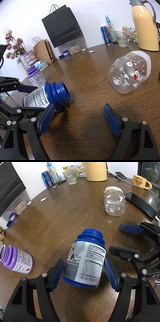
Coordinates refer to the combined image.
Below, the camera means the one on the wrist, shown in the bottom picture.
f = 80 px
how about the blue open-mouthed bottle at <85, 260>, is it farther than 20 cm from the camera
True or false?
False
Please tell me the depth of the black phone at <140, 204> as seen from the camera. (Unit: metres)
0.186 m
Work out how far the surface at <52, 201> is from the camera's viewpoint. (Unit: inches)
12.7 in
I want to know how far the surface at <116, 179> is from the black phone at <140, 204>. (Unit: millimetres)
356 mm
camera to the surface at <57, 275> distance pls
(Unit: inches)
3.3 in
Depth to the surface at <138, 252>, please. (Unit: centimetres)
8.9 cm
